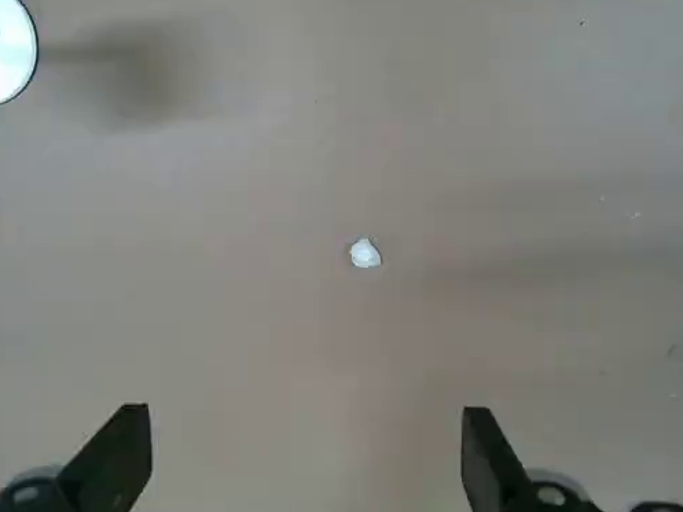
Query: Guess how far the small white scrap at (x=363, y=254) is from the lens. Use cm.
Result: 62.2 cm
Query: how far between the small white scrap at (x=363, y=254) and the spot at pixel (x=557, y=250)
Use cm.
Result: 22.5 cm
Query: Tell me the distance from the viewpoint to the spot at pixel (x=539, y=258). Use cm.
Result: 62.1 cm
Query: Estimate depth: the spot at pixel (x=11, y=184). Use cm.
Result: 62.6 cm
Query: Could you estimate how far the spot at pixel (x=195, y=153) is from the camera? Use cm.
Result: 61.0 cm
Query: Depth to the spot at pixel (x=303, y=161), please. Use cm.
Result: 60.7 cm
Query: What distance is the spot at pixel (x=557, y=250) from the camera at? Use cm.
Result: 61.8 cm
